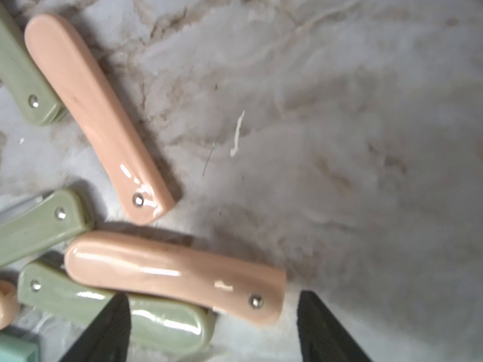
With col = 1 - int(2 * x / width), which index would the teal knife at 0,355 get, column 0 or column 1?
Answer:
column 1
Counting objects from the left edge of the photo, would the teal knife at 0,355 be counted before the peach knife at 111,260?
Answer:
yes
